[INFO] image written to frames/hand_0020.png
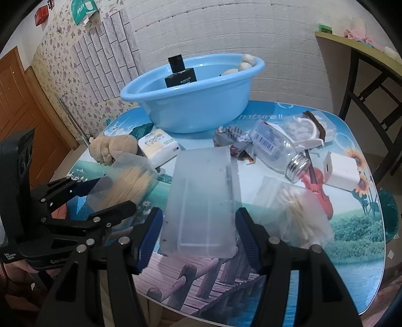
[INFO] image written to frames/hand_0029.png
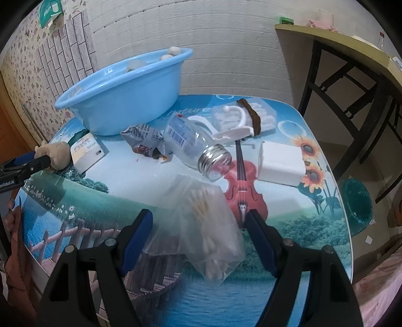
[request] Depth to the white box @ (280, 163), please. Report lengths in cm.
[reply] 12.6 centimeters
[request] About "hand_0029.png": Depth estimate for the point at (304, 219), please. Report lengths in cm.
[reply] 11.4 centimeters
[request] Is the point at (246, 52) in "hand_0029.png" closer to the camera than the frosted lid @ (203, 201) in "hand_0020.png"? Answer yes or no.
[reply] no
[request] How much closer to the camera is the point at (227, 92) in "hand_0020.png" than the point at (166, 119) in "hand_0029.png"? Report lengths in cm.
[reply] 5.4 centimeters
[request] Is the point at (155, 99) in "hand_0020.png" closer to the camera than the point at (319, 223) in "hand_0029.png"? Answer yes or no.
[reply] no
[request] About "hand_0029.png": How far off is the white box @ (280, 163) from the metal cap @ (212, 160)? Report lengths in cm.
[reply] 6.3 centimeters
